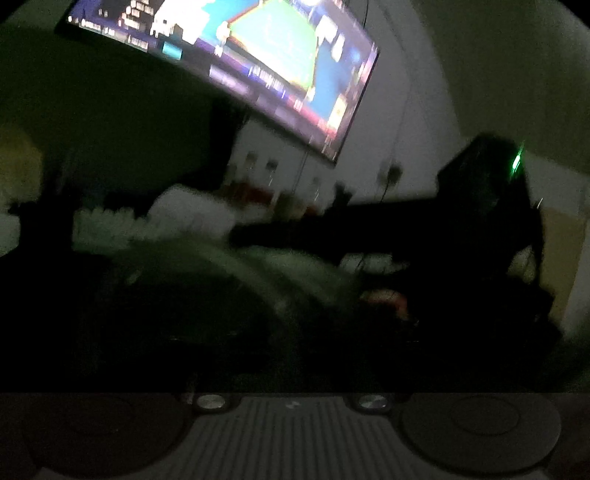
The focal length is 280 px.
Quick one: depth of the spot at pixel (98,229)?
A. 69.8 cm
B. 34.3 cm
B. 34.3 cm
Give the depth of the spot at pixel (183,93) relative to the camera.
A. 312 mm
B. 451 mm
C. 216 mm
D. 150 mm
B. 451 mm
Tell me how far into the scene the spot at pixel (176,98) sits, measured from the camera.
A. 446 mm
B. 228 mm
A. 446 mm
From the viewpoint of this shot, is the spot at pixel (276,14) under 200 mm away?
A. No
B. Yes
A. No
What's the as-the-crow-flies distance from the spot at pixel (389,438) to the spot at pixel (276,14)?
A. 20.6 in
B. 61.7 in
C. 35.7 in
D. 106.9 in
A. 20.6 in
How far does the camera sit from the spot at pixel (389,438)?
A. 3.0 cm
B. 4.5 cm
B. 4.5 cm
